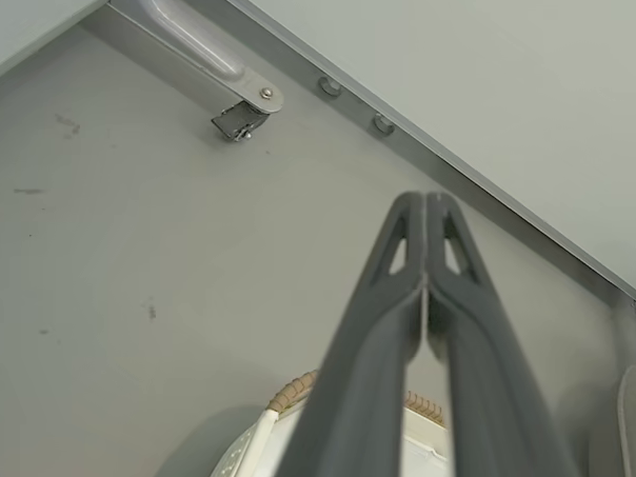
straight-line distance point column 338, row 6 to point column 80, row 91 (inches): 11.9
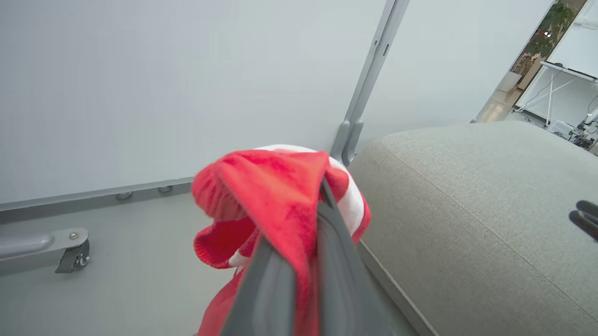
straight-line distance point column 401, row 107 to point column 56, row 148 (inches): 40.6
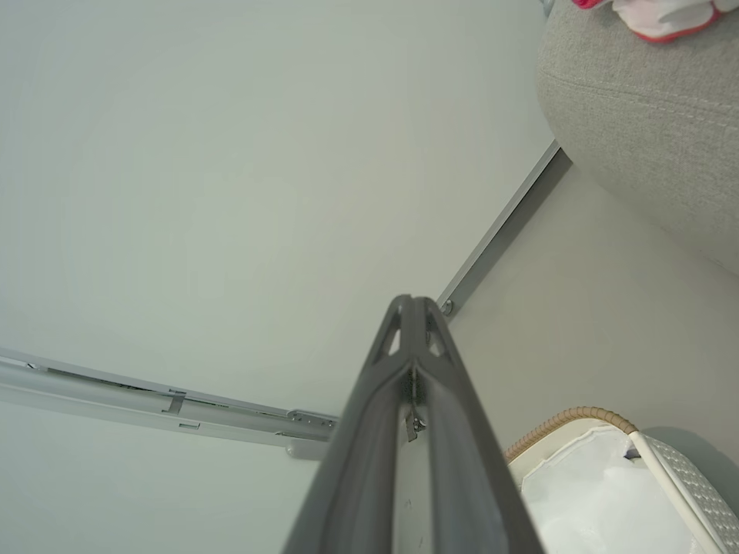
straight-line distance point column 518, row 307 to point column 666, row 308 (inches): 10.1
